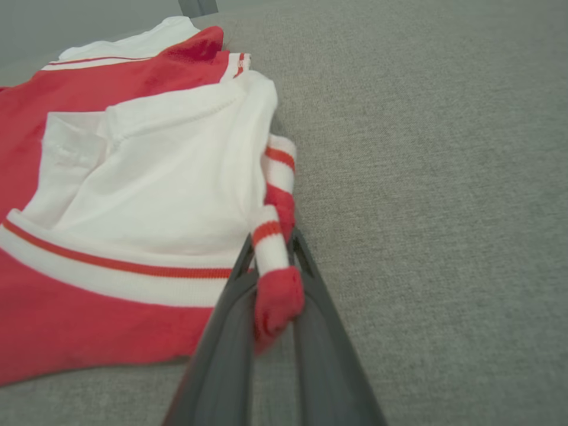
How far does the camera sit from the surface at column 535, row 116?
Roughly 0.162 metres.
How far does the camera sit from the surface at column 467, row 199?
Roughly 0.136 metres.
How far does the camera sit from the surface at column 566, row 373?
Roughly 0.099 metres.
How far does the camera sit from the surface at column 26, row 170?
Roughly 0.166 metres.
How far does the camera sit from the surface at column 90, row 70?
Roughly 0.225 metres.
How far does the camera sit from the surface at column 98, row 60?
Roughly 0.233 metres.
